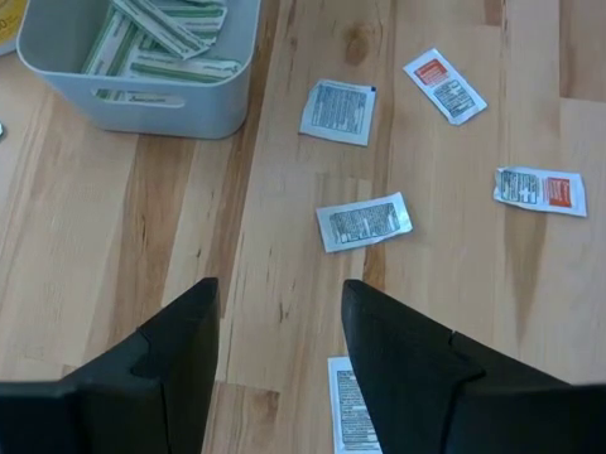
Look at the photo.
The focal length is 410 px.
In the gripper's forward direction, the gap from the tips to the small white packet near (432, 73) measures 0.239 metres.
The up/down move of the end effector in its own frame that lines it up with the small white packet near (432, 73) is 0.062 metres up.
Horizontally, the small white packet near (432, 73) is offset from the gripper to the right.
